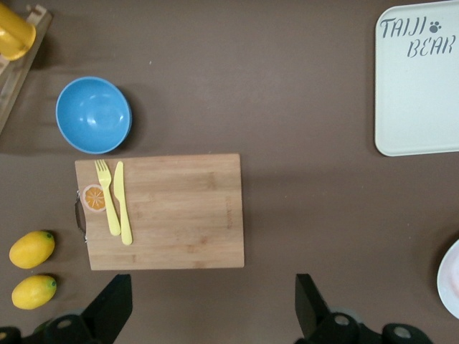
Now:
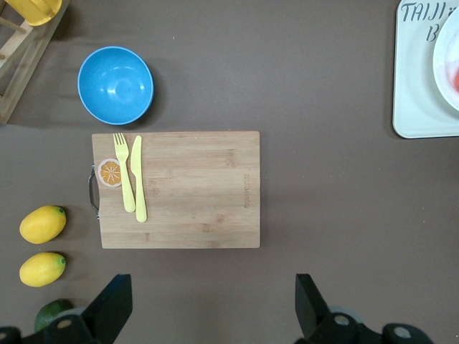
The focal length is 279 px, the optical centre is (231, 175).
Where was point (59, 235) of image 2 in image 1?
[48, 259]
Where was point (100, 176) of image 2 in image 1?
[84, 201]
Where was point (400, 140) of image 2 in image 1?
[382, 158]
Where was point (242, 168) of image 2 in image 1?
[224, 190]
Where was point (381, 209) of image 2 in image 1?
[366, 226]
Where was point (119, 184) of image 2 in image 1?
[103, 209]
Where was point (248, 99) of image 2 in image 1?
[227, 122]
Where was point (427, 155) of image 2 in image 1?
[411, 172]
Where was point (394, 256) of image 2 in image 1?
[379, 272]
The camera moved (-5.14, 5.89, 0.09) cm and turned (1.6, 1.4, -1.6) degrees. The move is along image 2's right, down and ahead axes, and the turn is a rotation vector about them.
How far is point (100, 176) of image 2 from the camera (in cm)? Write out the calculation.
In image 1: (84, 201)
Lens distortion: small
Without the rotation = (84, 201) rotated by (-1.6, -1.4, 1.6) degrees = (74, 205)
Shift in y = 205 − 176 = 29 px
Pixels from centre = 205 − 175 = 30 px
Depth = (focal length × move down − pixels from centre × move ahead) / shift = (279 × 5.89 − 30 × 0.09) / 29 = (1643.31 − 2.7) / 29 = 1640.61 / 29 = 56.6 cm
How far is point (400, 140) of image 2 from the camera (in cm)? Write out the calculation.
In image 1: (382, 158)
Lens distortion: small
Without the rotation = (382, 158) rotated by (-1.6, -1.4, 1.6) degrees = (373, 170)
Shift in y = 170 − 140 = 30 px
Pixels from centre = 170 − 175 = -5 px
Depth = (focal length × move down − pixels from centre × move ahead) / shift = (279 × 5.89 − (-5) × 0.09) / 30 = (1643.31 − (-0.45)) / 30 = 1643.76 / 30 = 54.8 cm
